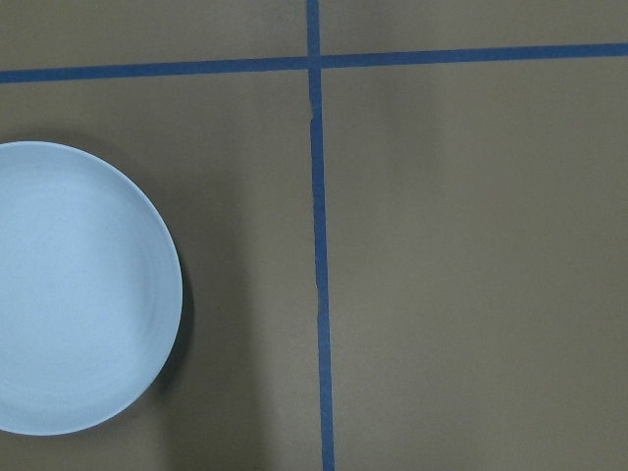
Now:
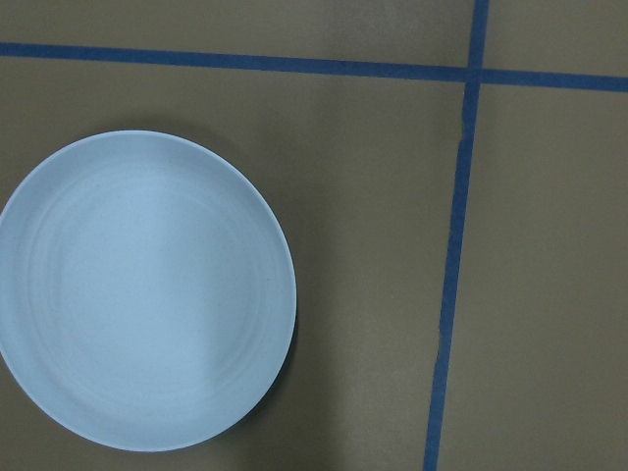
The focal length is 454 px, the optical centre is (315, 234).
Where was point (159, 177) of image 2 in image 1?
[48, 183]
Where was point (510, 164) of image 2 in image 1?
[356, 135]
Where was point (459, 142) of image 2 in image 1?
[311, 121]
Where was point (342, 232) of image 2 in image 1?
[221, 211]
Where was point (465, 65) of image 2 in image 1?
[306, 54]
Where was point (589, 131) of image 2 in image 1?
[416, 99]
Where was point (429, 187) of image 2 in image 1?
[290, 163]
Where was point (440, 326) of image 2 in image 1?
[317, 282]
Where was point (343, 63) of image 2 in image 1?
[201, 63]
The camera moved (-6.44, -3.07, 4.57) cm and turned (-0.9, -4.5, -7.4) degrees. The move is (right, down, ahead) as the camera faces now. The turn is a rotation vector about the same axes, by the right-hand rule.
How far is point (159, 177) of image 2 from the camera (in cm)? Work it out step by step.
Match in image 1: (48, 183)
Lens distortion: small
With the camera's turn undone = (48, 183) rotated by (0.9, 4.5, 7.4) degrees = (102, 148)
Parallax in x = 102 - 159 = -57 px
Pixels from centre = 102 - 315 = -213 px
Depth = (focal length × move right - pixels from centre × move ahead) / parallax = (454 × (-6.44) - (-213) × 4.57) / (-57) = (-2923.76 - (-973.41)) / (-57) = -1950.35 / (-57) = 34.2 cm
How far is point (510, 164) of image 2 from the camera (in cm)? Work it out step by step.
Match in image 1: (356, 135)
Lens distortion: small
With the camera's turn undone = (356, 135) rotated by (0.9, 4.5, 7.4) degrees = (406, 135)
Parallax in x = 406 - 510 = -104 px
Pixels from centre = 406 - 315 = 91 px
Depth = (focal length × move right - pixels from centre × move ahead) / parallax = (454 × (-6.44) - 91 × 4.57) / (-104) = (-2923.76 - 415.87) / (-104) = -3339.63 / (-104) = 32.1 cm
